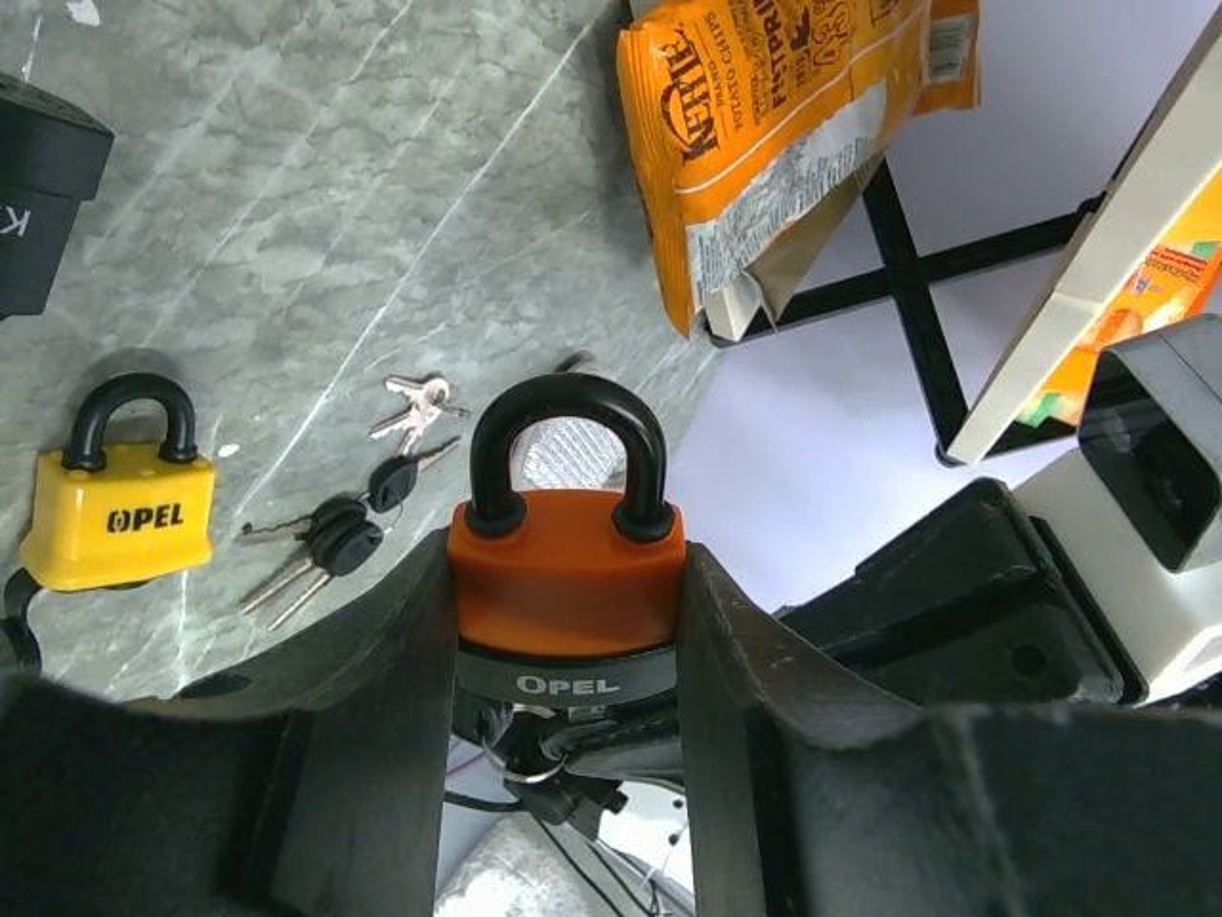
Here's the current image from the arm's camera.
For it to be horizontally centred in the picture, the key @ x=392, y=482 would have to travel to the right.
For the key versus the crinkled orange snack bag @ x=757, y=100 in the camera frame, the vertical direction is down.
The side of the image the orange padlock @ x=566, y=574 must move toward to reach the yellow padlock @ x=125, y=507 is the left.
the yellow padlock @ x=125, y=507 is the destination; in depth from the camera, the key goes closer
Vertical direction in the photo, the orange padlock @ x=566, y=574 to the crinkled orange snack bag @ x=757, y=100: up.
Compared with the orange padlock @ x=566, y=574, the key is, in distance from the camera, farther.
In this photo, the way the crinkled orange snack bag @ x=757, y=100 must go, left or right, to reach the yellow padlock @ x=125, y=507 is left.
